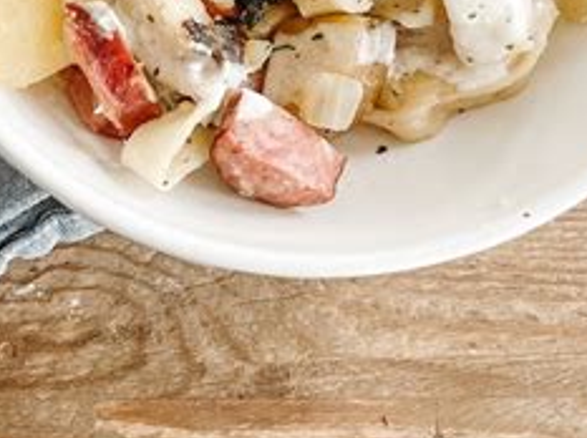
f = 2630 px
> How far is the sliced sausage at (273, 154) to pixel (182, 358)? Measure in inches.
4.0 in
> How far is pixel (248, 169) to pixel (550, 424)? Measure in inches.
5.5 in
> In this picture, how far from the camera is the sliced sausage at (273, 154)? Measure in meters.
0.600 m
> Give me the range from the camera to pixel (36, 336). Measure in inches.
26.9 in
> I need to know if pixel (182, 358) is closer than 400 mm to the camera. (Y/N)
N
